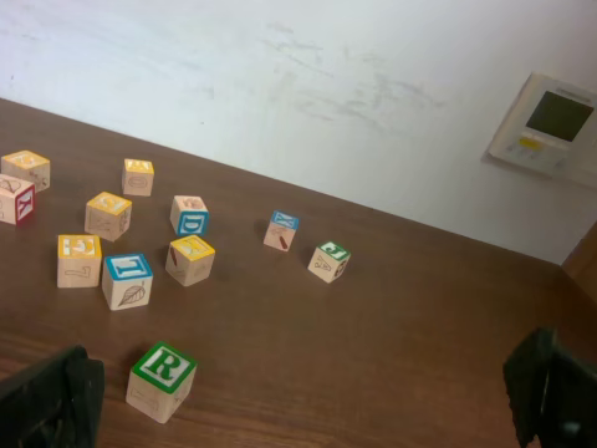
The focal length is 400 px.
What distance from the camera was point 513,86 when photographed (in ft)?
1.920

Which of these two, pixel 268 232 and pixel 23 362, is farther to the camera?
pixel 268 232

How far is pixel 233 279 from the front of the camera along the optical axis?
1.282 feet

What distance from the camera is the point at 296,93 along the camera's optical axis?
572 mm

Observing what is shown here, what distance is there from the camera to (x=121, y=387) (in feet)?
0.851

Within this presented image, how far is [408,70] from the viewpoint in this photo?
1.857 ft

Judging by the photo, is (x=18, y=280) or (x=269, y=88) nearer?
(x=18, y=280)

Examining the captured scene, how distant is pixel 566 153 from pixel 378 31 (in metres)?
0.362

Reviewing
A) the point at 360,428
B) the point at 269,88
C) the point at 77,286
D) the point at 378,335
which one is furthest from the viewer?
the point at 269,88

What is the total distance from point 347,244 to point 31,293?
352 mm

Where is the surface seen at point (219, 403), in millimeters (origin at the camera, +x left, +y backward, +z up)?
(54, -274, -123)

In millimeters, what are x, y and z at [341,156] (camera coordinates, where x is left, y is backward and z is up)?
(-65, -620, 104)

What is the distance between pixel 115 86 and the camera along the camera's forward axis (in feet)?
1.829

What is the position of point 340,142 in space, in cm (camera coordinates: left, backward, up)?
(-6.3, -61.0, 12.3)

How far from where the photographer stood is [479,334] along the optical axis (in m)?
0.456

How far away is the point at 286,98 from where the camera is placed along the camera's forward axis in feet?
1.887

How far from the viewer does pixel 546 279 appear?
0.657 metres

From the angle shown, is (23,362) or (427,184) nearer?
(23,362)

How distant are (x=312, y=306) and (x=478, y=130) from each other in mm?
405

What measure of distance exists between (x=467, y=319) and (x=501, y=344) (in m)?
0.043

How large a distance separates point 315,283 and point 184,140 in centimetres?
31.2

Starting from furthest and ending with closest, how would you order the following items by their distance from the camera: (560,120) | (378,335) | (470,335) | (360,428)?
(560,120) → (470,335) → (378,335) → (360,428)

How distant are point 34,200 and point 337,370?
1.039ft
